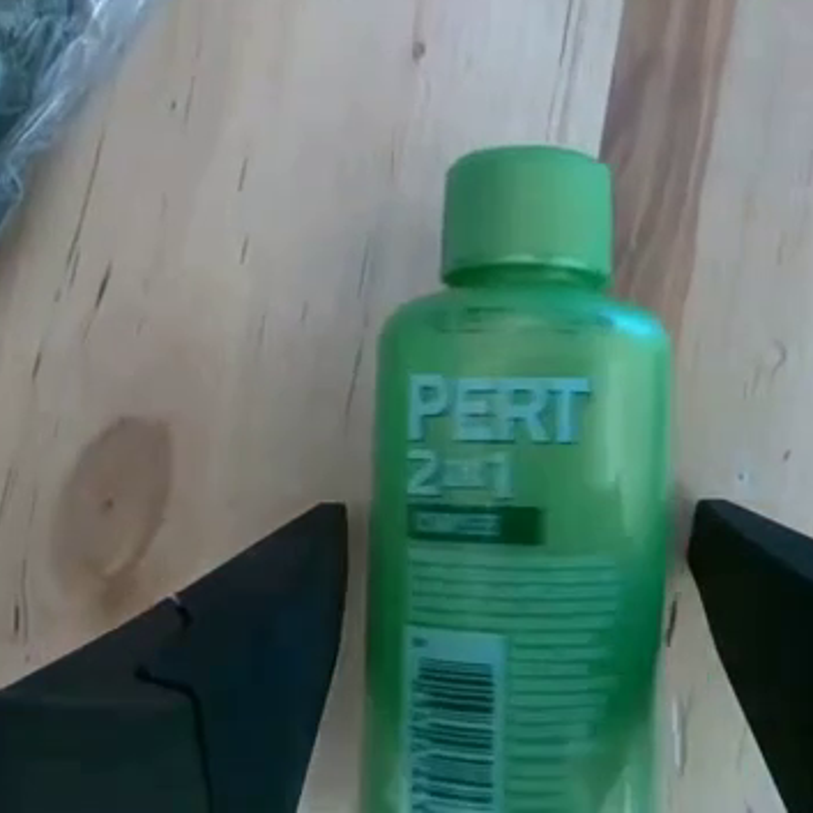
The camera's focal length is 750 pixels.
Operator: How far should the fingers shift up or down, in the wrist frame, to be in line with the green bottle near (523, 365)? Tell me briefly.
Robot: Target offset 30 mm up.
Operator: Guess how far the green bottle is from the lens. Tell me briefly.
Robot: 84 mm.
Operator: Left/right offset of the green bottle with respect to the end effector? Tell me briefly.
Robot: I'd say 4 mm left.
